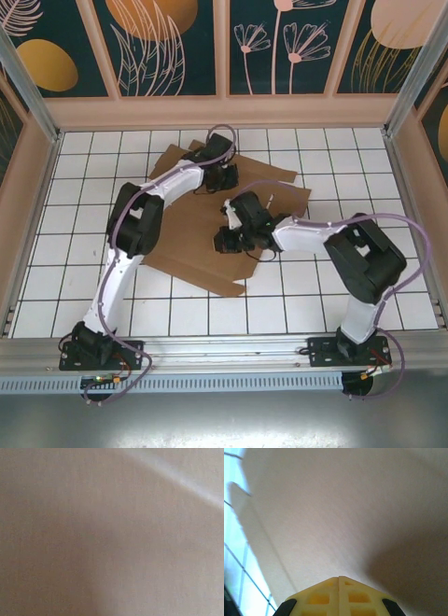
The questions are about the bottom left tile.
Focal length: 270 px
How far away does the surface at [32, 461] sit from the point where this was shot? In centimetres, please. Its depth is about 9.1 centimetres.
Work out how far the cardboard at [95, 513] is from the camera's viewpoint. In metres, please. 0.099 metres, roughly.
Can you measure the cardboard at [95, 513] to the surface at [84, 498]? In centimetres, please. About 0.7 centimetres, straight-line.
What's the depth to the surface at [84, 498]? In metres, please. About 0.098 metres from the camera.
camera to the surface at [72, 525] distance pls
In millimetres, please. The surface at [72, 525] sits about 96 millimetres away.
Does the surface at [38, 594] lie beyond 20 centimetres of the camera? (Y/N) N
